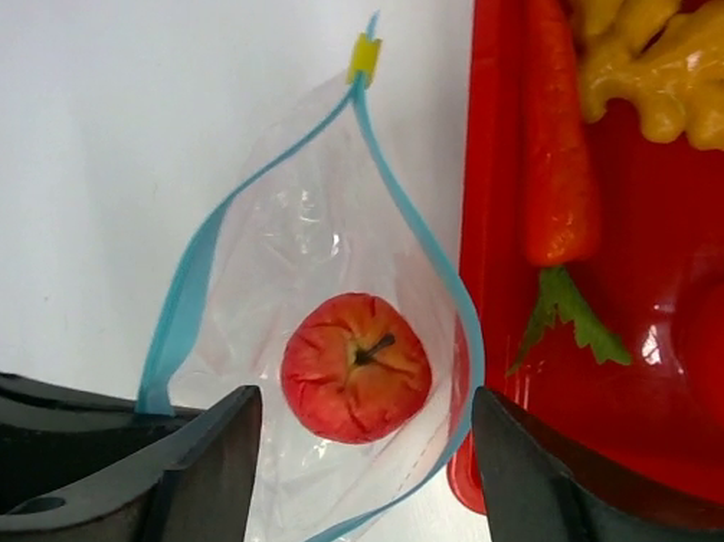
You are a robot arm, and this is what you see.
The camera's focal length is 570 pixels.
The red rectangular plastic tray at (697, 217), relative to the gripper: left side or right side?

right

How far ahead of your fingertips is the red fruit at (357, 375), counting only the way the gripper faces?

~4.3 centimetres

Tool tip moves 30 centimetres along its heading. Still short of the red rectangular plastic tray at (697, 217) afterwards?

nope

